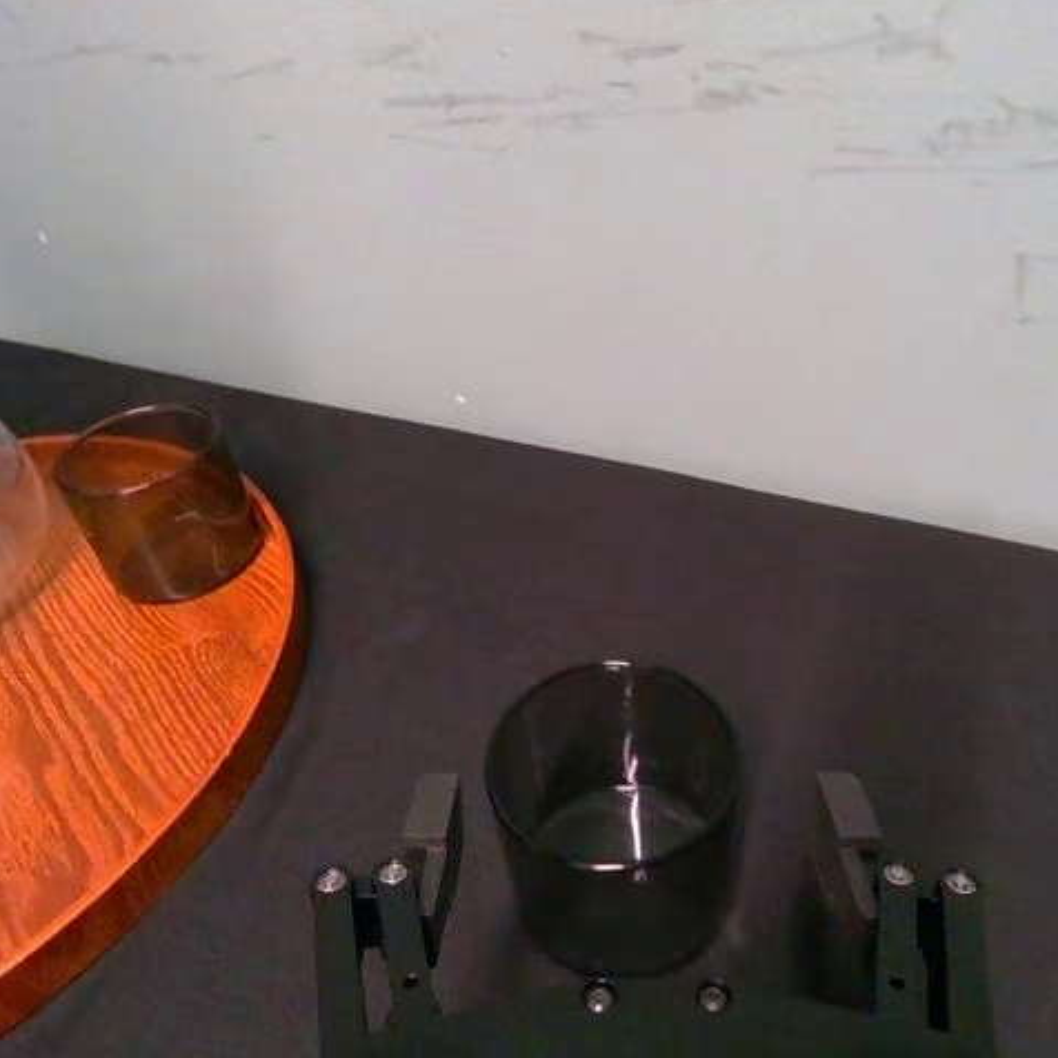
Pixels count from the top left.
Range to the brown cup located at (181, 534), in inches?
13.7 in
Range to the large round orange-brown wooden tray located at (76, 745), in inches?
12.2 in
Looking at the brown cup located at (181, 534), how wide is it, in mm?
63 mm
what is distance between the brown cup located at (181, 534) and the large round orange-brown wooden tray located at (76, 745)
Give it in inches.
3.4 in
